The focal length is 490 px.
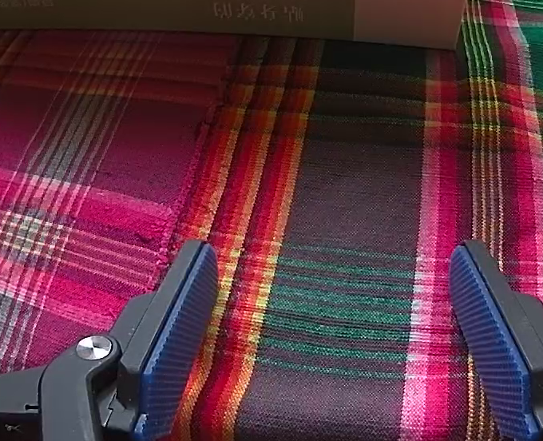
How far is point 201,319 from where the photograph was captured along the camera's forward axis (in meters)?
0.110

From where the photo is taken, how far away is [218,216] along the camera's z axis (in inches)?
5.50

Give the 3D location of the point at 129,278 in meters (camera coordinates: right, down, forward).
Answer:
(-0.039, 0.017, 0.133)

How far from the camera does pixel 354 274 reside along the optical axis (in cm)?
12.7

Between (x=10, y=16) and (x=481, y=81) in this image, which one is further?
(x=10, y=16)

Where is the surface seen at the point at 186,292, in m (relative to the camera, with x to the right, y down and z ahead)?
(-0.018, 0.015, 0.101)

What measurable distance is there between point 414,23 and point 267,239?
89 millimetres

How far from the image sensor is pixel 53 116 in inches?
6.49

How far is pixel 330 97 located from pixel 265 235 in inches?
2.04

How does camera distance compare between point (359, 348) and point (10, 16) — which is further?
point (10, 16)

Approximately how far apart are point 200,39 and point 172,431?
0.135 metres

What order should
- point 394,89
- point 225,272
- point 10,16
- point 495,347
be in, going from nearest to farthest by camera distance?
point 495,347, point 225,272, point 394,89, point 10,16

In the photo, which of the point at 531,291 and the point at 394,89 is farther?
the point at 394,89

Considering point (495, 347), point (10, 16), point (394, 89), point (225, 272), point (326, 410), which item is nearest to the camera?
point (495, 347)

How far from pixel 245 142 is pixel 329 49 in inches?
1.88

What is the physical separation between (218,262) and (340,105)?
2.50 inches

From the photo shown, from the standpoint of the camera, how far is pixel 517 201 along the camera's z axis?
12.9cm

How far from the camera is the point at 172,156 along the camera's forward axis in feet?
0.495

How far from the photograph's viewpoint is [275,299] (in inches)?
4.96

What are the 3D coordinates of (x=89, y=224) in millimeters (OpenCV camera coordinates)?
(-55, 3, 142)

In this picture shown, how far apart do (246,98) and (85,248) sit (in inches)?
2.77

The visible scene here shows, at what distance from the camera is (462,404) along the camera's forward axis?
0.347 ft

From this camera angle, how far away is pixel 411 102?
0.492 ft
